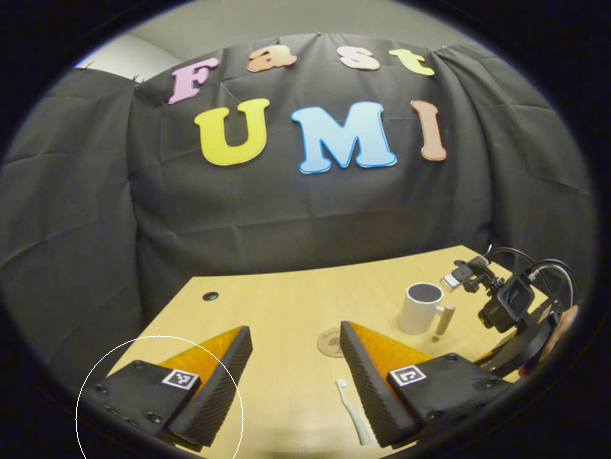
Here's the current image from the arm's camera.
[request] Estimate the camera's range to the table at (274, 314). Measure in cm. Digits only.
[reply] 53.9
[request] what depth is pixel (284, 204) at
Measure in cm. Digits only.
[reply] 85.8
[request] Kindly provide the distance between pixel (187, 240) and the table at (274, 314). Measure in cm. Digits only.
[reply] 66.2
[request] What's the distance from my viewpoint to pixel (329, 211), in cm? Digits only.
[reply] 86.8
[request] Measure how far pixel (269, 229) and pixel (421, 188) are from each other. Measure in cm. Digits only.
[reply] 75.2
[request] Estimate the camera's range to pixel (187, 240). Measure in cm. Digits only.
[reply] 90.5
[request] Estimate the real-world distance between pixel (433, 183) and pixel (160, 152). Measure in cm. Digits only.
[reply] 139.5
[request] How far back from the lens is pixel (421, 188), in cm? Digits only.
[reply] 84.3
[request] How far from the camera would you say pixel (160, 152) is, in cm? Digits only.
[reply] 79.3
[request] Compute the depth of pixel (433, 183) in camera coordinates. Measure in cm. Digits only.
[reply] 83.4
